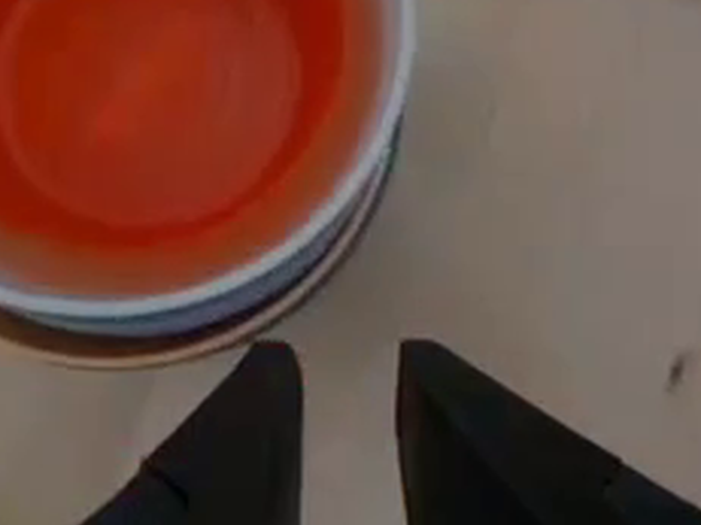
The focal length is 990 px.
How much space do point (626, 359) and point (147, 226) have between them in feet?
0.61

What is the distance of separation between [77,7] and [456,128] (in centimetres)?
15.5

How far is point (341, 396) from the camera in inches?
14.61

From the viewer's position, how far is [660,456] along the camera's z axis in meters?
0.36

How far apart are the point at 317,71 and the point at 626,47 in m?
0.15

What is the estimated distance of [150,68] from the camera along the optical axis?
280 millimetres

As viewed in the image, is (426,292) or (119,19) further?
(426,292)

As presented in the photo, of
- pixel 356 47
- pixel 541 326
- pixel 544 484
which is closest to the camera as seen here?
pixel 544 484

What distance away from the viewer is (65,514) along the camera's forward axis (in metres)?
0.38

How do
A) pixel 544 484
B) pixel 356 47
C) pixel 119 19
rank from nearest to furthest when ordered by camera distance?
pixel 544 484 < pixel 356 47 < pixel 119 19

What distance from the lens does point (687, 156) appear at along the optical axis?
368mm

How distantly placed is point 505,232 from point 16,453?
0.21 metres

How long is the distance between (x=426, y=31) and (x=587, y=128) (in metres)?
0.07

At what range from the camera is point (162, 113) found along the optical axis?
0.28 metres

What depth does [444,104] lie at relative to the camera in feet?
1.23

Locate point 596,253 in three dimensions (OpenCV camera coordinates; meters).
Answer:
(0.089, -0.004, 0.368)

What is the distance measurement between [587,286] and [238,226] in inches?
6.36

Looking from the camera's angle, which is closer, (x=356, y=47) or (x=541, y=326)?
(x=356, y=47)

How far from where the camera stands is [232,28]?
282mm

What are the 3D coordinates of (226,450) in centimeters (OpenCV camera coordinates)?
(-1.0, 1.5, 7.8)

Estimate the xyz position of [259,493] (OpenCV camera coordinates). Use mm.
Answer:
(-7, 16, 71)

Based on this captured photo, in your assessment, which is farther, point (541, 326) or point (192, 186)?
point (541, 326)

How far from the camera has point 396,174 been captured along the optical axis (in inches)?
14.72
